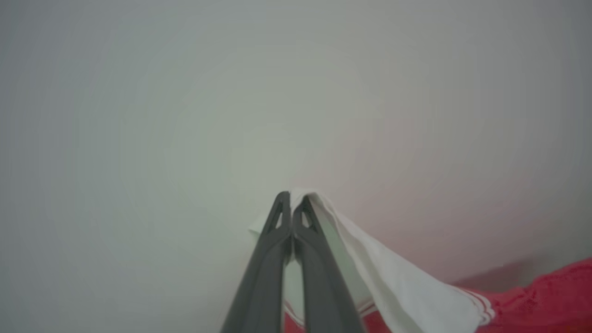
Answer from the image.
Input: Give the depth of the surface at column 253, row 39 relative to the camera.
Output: roughly 24.5 centimetres
